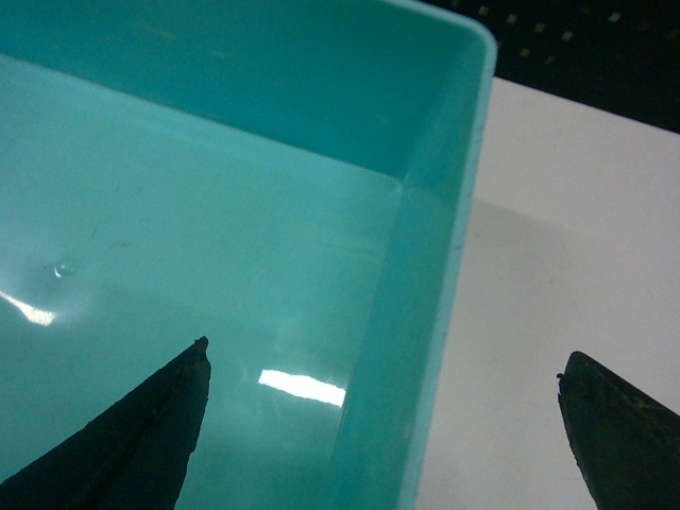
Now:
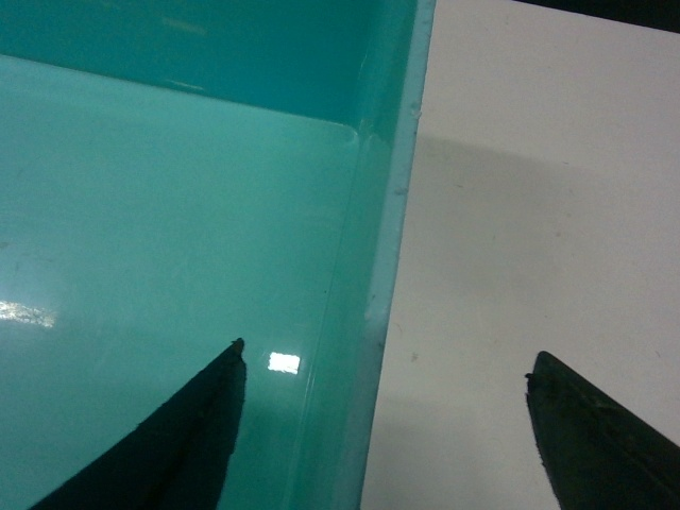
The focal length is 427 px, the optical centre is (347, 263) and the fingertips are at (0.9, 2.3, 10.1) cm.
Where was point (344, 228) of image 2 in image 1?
[387, 261]
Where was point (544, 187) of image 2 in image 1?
[543, 242]
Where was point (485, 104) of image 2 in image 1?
[501, 171]
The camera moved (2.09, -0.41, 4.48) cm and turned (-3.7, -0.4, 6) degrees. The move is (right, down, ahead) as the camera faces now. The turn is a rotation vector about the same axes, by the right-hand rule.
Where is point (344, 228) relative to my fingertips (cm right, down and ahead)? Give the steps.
In image 1: (387, 261)
Lens distortion: small
Without the rotation = (387, 261) rotated by (3.7, 0.4, -6) degrees = (388, 229)
Disparity in x = 388 - 344 = 44 px
Pixels from centre = 388 - 347 = 41 px
Depth = (focal length × move right - pixels from centre × move ahead) / disparity = (427 × 2.09 - 41 × 4.48) / 44 = (892.43 - 183.68) / 44 = 708.75 / 44 = 16.1 cm
Right of the camera = (x - centre x) × depth / focal length = (344 - 347) × 16.1 / 427 = -0.1 cm
Down from the camera = (y - centre y) × depth / focal length = (228 - 263) × 16.1 / 427 = -1.3 cm
From the fingertips = (right, down, depth) - fingertips = (-0.1, -1.3, 16.1) - (0.9, 2.3, 10.1) = (-1.0, -3.6, 6.0) cm
Between the fingers? no
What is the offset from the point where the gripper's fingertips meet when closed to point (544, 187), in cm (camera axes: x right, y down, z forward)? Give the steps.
In image 1: (543, 242)
Lens distortion: small
Without the rotation = (543, 242) rotated by (3.7, 0.4, -6) degrees = (543, 193)
Disparity in y = 193 - 187 = 6 px, too small to triangulate
Depth by eye ≈ 19.6 cm
Right of the camera = (x - centre x) × depth / focal length = (544 - 347) × 19.6 / 427 = 9.0 cm
Down from the camera = (y - centre y) × depth / focal length = (187 - 263) × 19.6 / 427 = -3.5 cm
From the fingertips = (right, down, depth) - fingertips = (9.0, -3.5, 19.6) - (0.9, 2.3, 10.1) = (8.1, -5.8, 9.5) cm
Between the fingers? no
